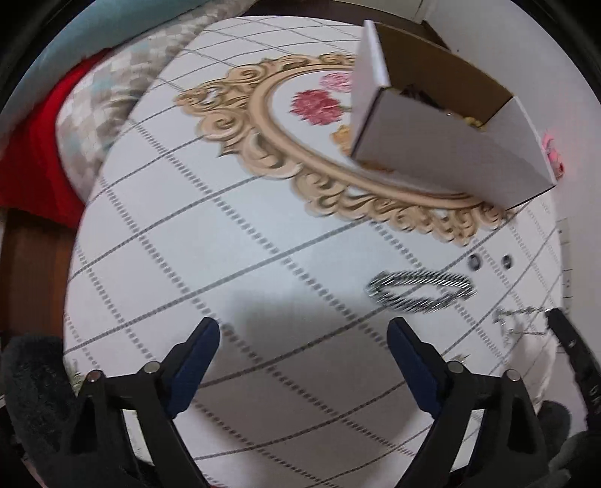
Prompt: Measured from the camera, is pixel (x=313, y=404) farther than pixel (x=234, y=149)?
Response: nope

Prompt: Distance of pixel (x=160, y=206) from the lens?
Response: 14.1 cm

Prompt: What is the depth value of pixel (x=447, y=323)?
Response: 14.1 cm

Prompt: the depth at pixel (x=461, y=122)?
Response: 9.2 cm

